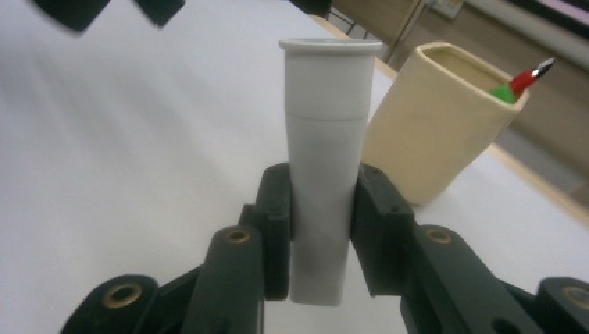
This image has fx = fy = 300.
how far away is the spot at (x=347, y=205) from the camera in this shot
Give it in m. 0.088 metres
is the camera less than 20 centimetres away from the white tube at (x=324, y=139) Yes
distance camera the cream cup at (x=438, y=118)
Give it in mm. 215 millimetres
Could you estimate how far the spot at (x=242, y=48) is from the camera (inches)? 15.0 inches
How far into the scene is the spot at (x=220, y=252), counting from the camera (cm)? 6.2 centimetres
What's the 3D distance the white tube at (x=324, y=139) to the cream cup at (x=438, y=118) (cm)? 16.9 centimetres
